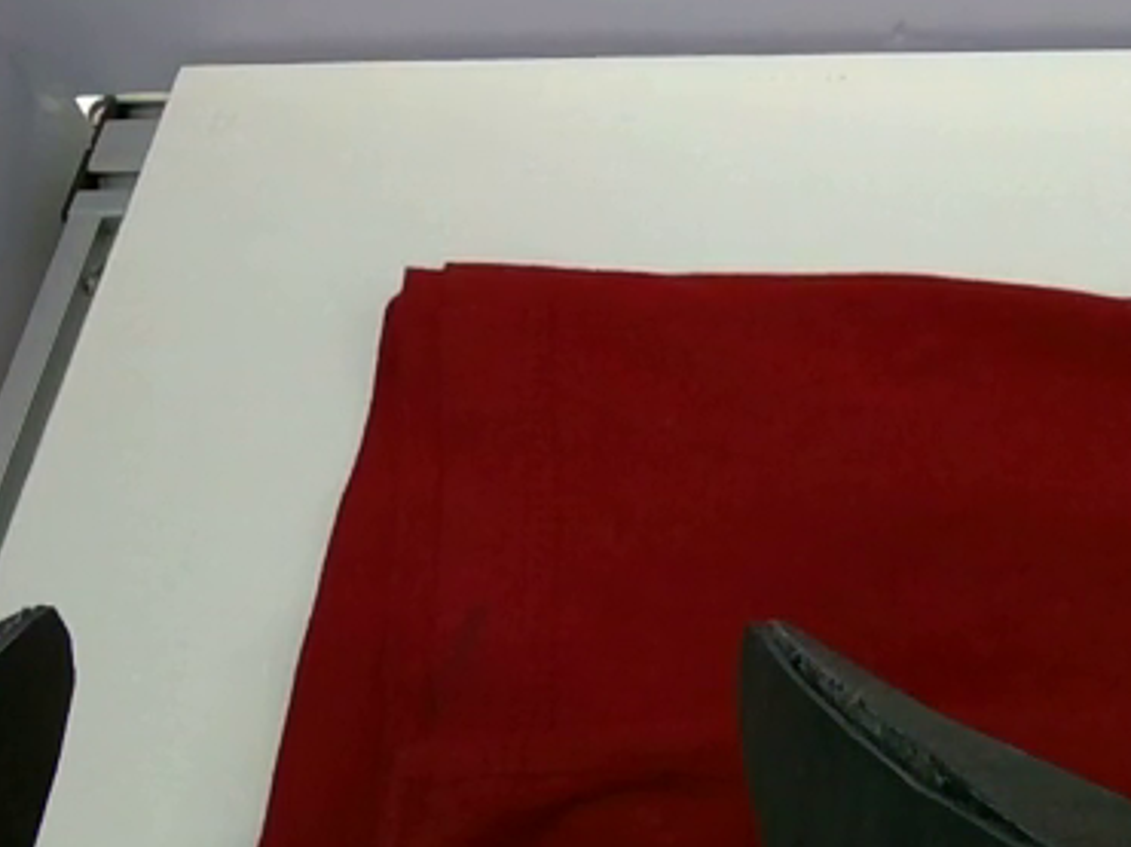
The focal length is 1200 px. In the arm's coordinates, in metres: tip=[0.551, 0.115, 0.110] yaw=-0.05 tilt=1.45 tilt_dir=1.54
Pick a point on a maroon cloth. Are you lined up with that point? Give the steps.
Maroon cloth: pixel (1117, 530)
Spot straight below the gripper: (478, 815)
Error right in the picture ~ 0.124 m
Error up in the picture ~ 0.056 m
Picture right, in the arm's axes = (cos(yaw), sin(yaw)) = (cos(-0.05), sin(-0.05)) = (0.999, -0.050)
Picture up, in the arm's axes = (-sin(yaw), cos(yaw)) = (0.050, 0.999)
Move = error right * picture right + error up * picture up = 0.124 * (0.999, -0.050) + 0.056 * (0.050, 0.999) = (0.127, 0.050) m
Target = tip + move = (0.551, 0.115) + (0.127, 0.050) = (0.678, 0.165) m
Distance to move = sqrt(0.127**2 + 0.050**2) = 0.136 m
Lined up (within 0.02 m)? 0.136 >= 0.02, so no
